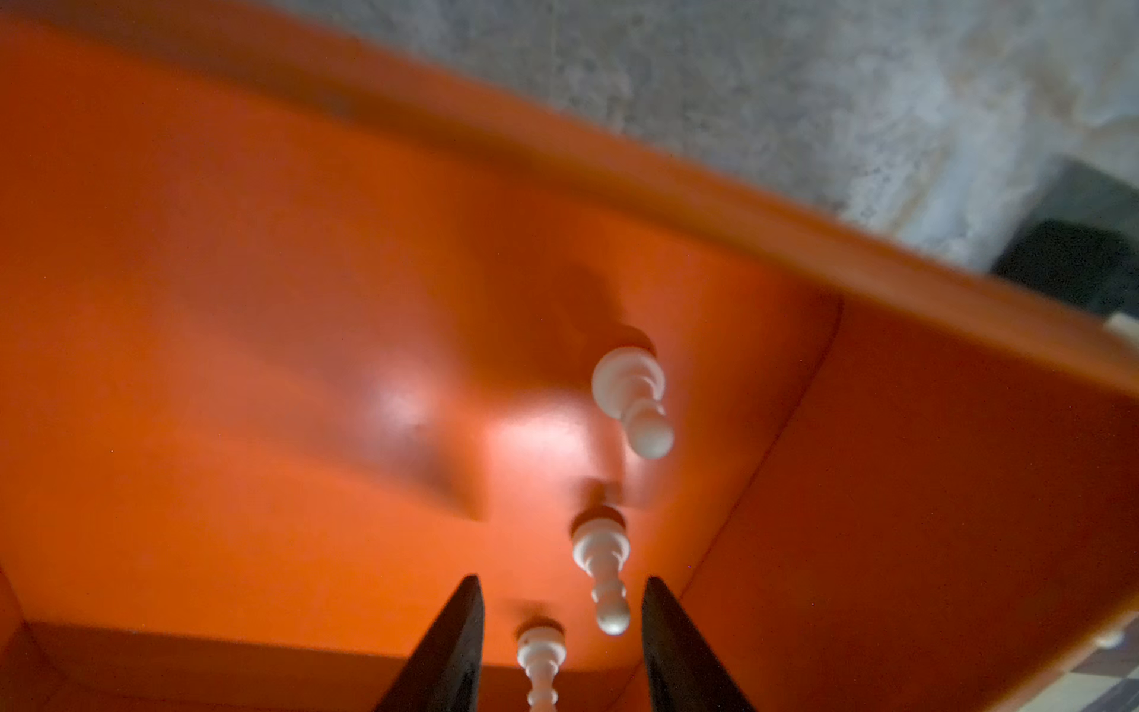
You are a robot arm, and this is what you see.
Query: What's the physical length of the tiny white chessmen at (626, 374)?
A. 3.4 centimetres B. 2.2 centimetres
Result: B.
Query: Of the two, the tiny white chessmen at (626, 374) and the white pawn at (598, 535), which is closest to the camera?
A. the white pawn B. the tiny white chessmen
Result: B.
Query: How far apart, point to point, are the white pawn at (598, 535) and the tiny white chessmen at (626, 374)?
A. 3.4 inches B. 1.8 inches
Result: B.
